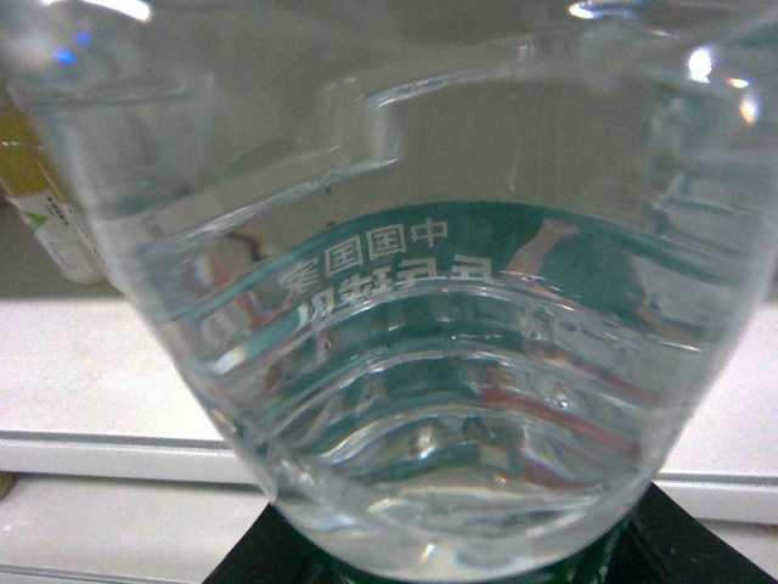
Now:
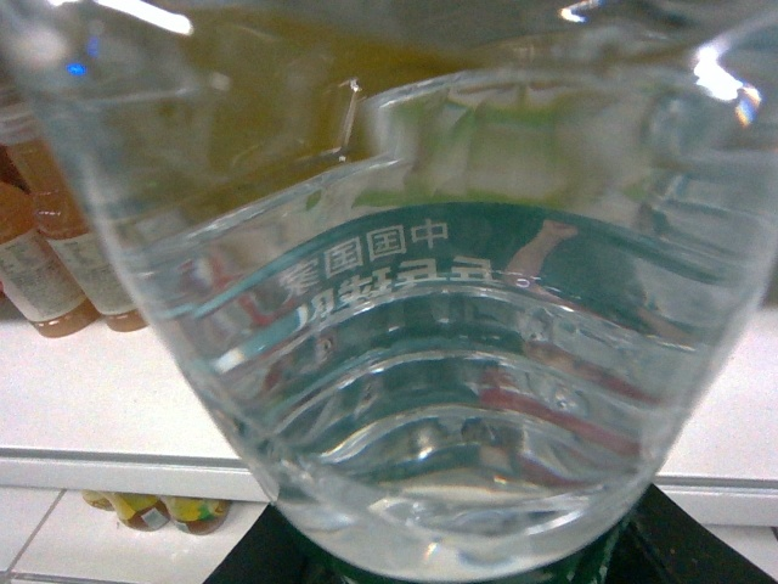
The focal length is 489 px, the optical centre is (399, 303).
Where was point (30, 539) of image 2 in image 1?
out of view
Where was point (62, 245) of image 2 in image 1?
out of view
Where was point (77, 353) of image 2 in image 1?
out of view
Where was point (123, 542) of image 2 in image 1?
out of view
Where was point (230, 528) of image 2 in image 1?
[2, 508]
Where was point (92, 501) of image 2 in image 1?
out of view
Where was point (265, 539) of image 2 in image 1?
on the gripper
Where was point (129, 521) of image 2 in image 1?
out of view
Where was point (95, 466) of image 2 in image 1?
out of view
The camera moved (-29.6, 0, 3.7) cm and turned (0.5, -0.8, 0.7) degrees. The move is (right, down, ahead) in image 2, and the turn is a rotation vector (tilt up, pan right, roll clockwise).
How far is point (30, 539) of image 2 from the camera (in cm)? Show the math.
In image 1: out of view, so can't triangulate
Estimated depth ≈ 63.7 cm
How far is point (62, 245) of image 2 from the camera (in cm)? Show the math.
In image 1: out of view, so can't triangulate
Estimated depth ≈ 39.1 cm
